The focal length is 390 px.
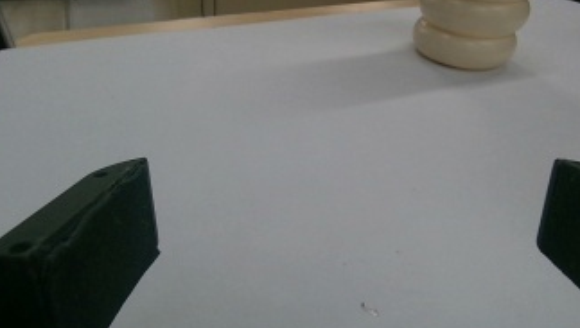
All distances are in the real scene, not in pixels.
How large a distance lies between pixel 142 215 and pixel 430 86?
31.9 centimetres

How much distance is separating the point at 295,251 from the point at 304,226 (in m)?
0.018

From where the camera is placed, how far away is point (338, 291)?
0.174 meters

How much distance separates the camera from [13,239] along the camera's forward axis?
0.195 feet

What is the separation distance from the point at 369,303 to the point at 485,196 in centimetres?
11.2

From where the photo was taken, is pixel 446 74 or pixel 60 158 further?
pixel 446 74

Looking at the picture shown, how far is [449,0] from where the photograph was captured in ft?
1.163

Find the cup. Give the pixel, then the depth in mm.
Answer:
(478, 8), 344 mm

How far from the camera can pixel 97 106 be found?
0.298 m

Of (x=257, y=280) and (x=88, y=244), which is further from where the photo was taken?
(x=257, y=280)

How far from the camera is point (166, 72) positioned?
35.0 centimetres

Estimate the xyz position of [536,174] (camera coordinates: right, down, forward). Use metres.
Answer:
(0.162, 0.007, 0.249)

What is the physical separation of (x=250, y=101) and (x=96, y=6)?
294.9cm

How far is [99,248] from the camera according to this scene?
0.227ft

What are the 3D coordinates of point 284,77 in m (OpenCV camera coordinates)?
(-0.004, -0.077, 0.349)

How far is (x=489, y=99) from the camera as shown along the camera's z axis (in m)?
0.334

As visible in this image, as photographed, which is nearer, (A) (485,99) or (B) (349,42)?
(A) (485,99)

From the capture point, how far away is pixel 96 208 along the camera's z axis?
0.069 m
